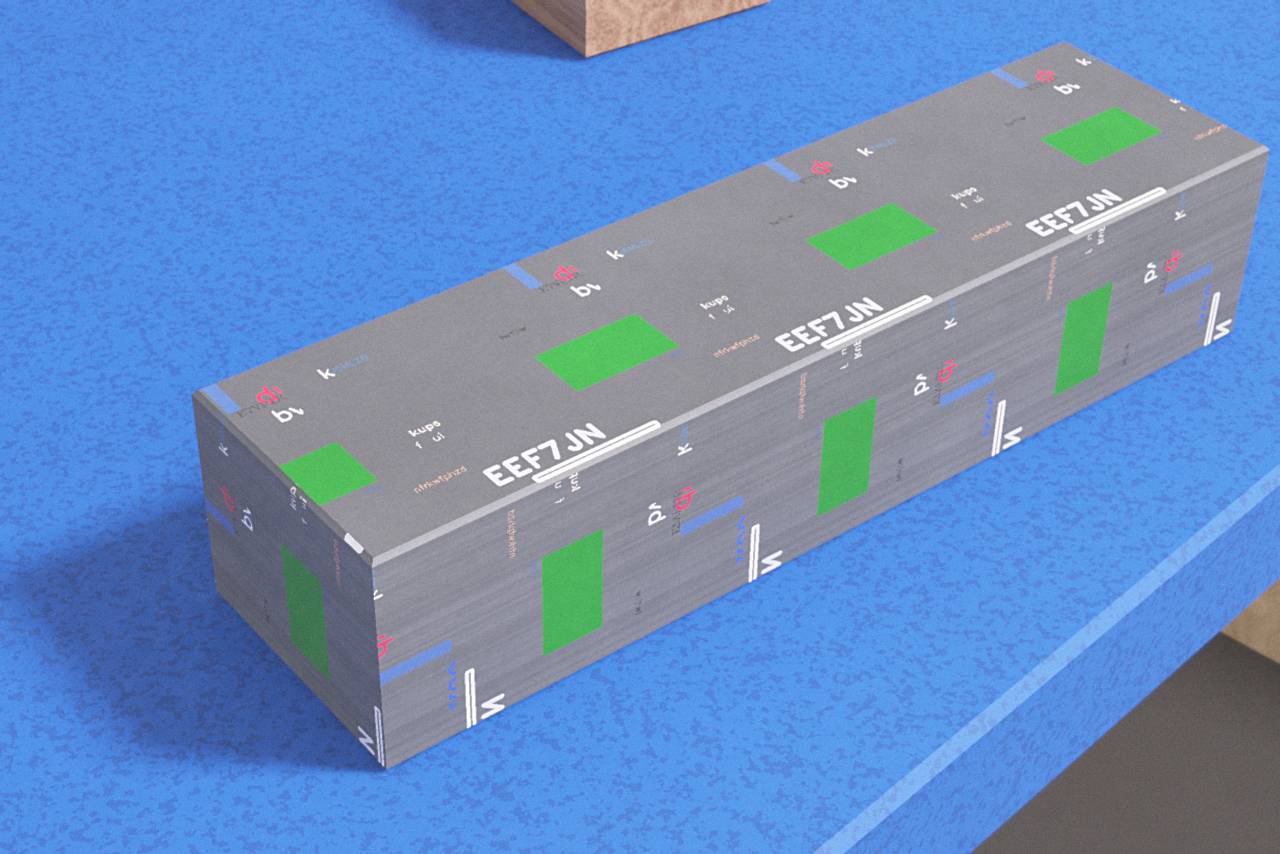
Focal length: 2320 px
Query: How long is the box at (x=711, y=387) from one end to the other in millimetres?
Result: My estimate is 185mm.
Query: Does a 30mm opening suffice to grasp the box at (x=711, y=387) across its width?
Result: no
Query: Depth estimate for the box at (x=711, y=387), please. Use millimetres.
Result: Around 337mm.
